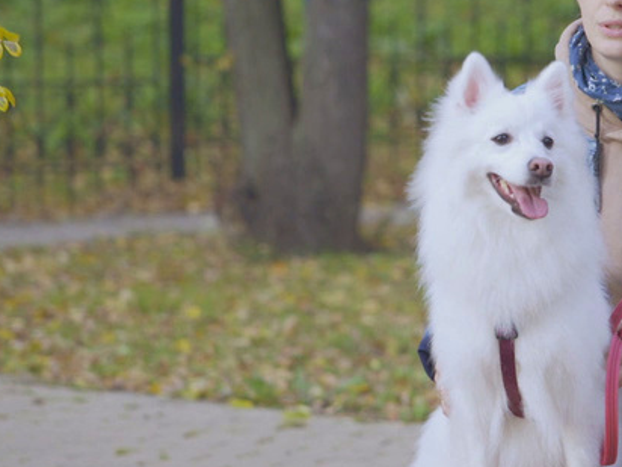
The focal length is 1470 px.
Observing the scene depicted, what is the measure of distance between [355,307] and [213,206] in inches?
155

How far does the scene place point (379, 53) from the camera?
48.8ft

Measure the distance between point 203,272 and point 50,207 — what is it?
9.94 ft

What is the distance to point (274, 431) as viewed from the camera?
6567 mm

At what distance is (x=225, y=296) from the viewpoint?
9228mm

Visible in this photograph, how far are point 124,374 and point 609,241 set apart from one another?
450cm

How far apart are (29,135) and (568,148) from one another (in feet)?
34.0

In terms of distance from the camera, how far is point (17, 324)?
8.68 m

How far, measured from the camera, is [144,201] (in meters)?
13.0

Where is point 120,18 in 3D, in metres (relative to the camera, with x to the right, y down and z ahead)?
(-2.09, -2.36, 16.41)

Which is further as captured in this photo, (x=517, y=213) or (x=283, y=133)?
(x=283, y=133)

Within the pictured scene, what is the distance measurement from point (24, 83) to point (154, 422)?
695 cm

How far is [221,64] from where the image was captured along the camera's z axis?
12485 millimetres

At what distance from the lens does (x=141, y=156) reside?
44.5ft

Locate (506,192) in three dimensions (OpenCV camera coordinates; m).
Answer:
(0.40, -0.08, 3.00)

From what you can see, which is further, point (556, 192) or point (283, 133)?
point (283, 133)

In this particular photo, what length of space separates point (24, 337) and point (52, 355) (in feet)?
1.51

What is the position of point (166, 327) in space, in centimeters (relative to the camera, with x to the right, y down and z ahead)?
(-82, 54, 855)

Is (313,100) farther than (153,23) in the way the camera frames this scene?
No

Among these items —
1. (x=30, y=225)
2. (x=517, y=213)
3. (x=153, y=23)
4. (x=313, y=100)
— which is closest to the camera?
(x=517, y=213)

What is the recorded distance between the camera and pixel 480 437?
315cm

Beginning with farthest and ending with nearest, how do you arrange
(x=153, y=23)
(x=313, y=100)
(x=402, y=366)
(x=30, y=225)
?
(x=153, y=23) > (x=30, y=225) > (x=313, y=100) > (x=402, y=366)

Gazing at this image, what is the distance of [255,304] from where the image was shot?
903 centimetres
